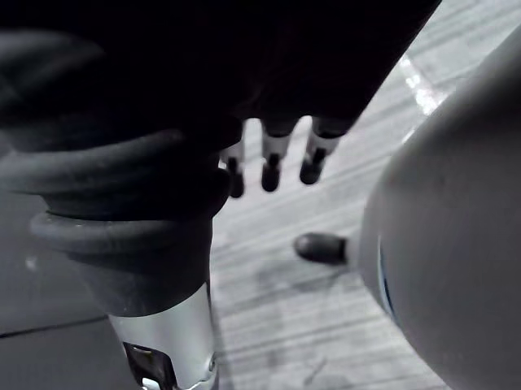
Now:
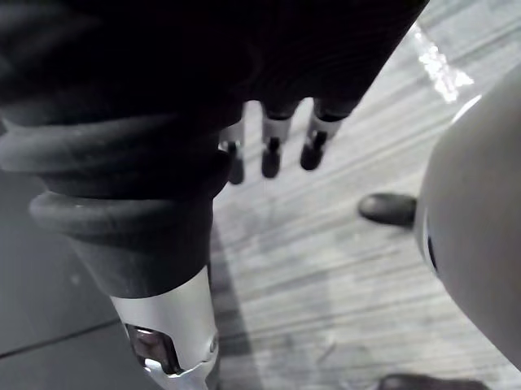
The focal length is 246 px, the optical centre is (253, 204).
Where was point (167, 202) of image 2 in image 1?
on the gripper
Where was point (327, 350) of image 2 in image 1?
[316, 370]
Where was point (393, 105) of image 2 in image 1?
[383, 120]
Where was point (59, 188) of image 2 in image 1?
on the gripper
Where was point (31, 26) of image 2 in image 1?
on the gripper
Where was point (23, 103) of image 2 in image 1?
on the gripper
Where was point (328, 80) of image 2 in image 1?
on the gripper
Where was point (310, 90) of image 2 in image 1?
on the gripper
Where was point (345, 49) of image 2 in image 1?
on the gripper
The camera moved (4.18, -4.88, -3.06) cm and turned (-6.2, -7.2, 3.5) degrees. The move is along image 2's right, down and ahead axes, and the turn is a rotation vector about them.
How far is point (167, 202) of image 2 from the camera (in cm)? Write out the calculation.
Match in image 1: it moves with the camera, so can't triangulate
Depth ≈ 6.2 cm
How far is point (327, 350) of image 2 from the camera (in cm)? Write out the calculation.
Match in image 1: (316, 370)
Lens distortion: small
Corrected for the turn = (316, 370) rotated by (6.2, 7.2, -3.5) degrees = (354, 335)
Disparity in x = 354 − 327 = 27 px
Pixels from centre = 354 − 253 = 101 px
Depth = (focal length × move right − pixels from centre × move ahead) / disparity = (246 × 4.18 − 101 × (-3.06)) / 27 = (1028.28 − (-309.06)) / 27 = 1337.34 / 27 = 49.5 cm
